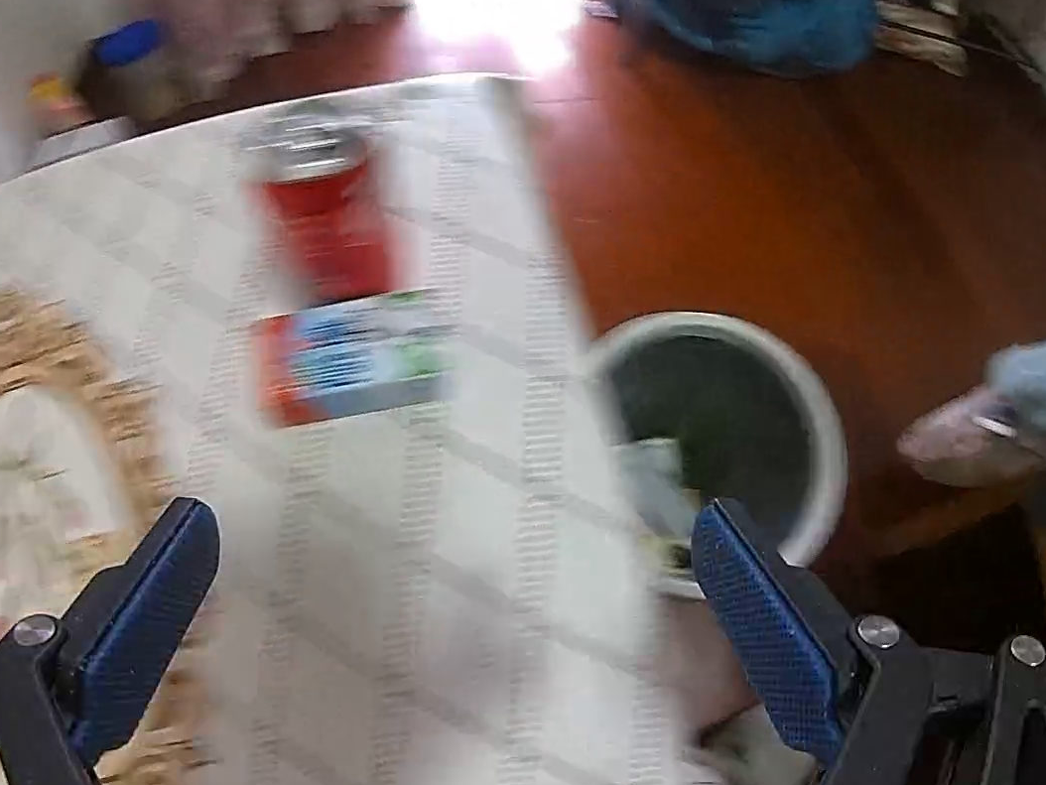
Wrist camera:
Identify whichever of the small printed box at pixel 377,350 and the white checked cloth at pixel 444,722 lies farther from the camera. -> The small printed box
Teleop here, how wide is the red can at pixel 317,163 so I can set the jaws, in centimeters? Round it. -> 5 cm
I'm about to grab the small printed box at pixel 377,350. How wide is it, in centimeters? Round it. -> 6 cm
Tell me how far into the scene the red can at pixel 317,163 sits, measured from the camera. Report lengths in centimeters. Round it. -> 24 cm
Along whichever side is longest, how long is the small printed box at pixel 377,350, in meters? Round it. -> 0.09 m
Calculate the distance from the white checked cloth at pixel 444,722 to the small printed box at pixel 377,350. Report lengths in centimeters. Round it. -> 18 cm
